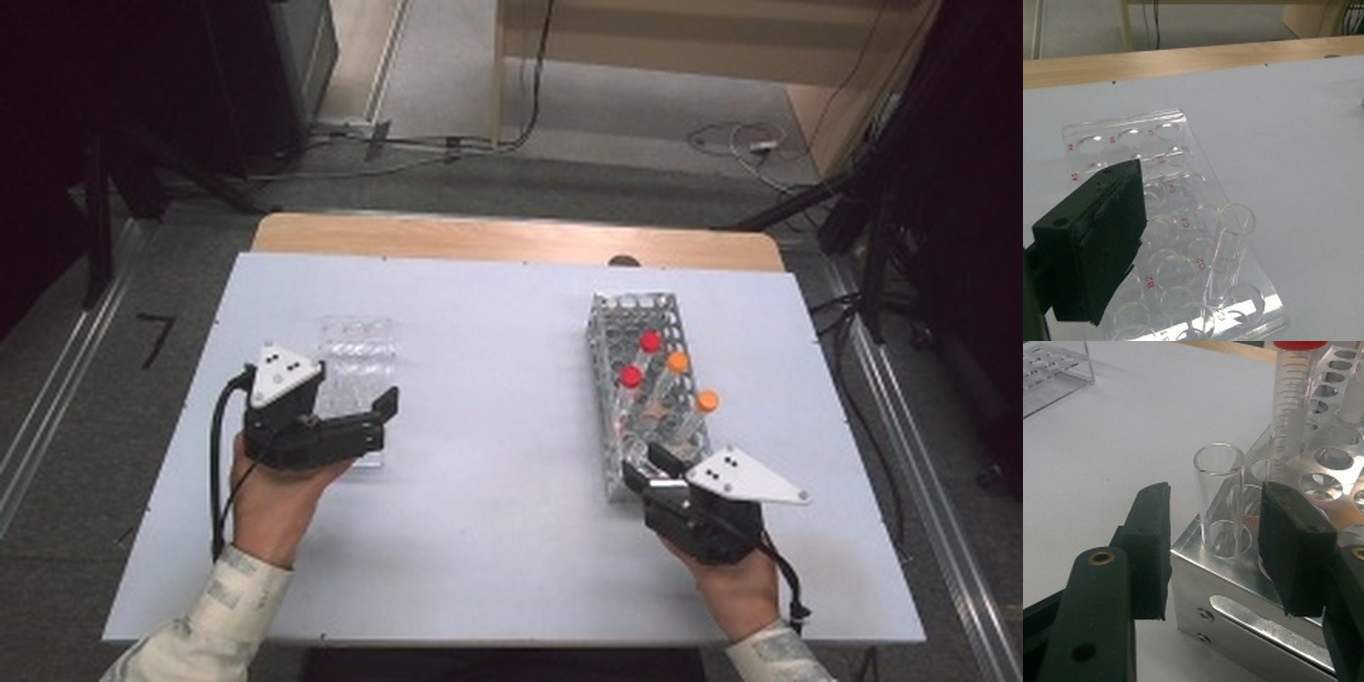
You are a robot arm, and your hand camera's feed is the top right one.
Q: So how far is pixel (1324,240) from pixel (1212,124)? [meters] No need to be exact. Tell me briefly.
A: Around 0.16 m.
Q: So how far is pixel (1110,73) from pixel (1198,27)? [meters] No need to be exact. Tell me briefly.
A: Around 1.78 m.
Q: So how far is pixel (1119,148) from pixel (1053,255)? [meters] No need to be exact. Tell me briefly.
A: Around 0.14 m.
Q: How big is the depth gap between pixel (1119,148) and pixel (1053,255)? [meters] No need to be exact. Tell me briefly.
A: Approximately 0.13 m.
